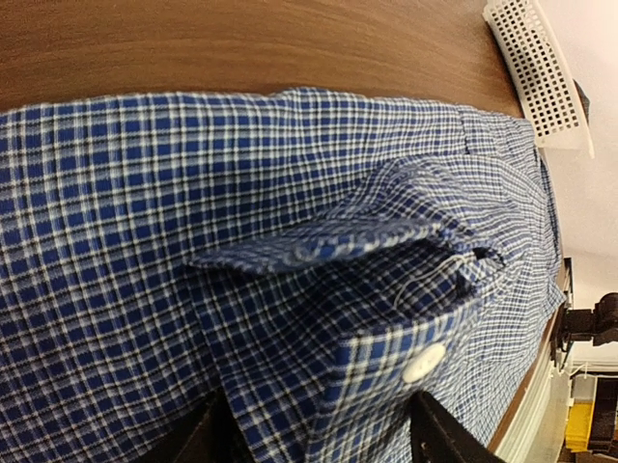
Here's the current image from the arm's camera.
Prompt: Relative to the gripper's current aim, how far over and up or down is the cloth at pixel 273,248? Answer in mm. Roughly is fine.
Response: left by 14 mm and up by 46 mm

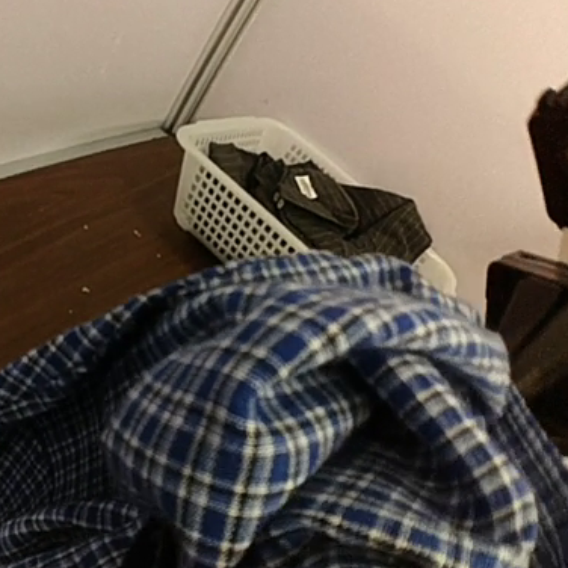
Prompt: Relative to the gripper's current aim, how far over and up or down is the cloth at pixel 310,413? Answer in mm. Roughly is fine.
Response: right by 14 mm and up by 35 mm

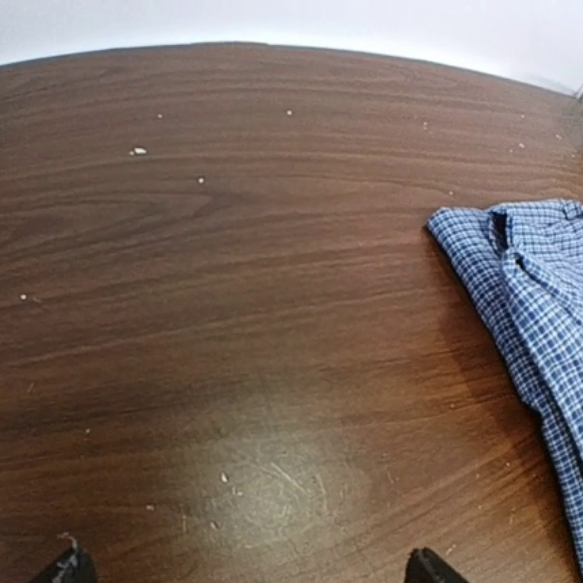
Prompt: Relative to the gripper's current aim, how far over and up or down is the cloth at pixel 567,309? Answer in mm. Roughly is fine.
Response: right by 201 mm and up by 6 mm

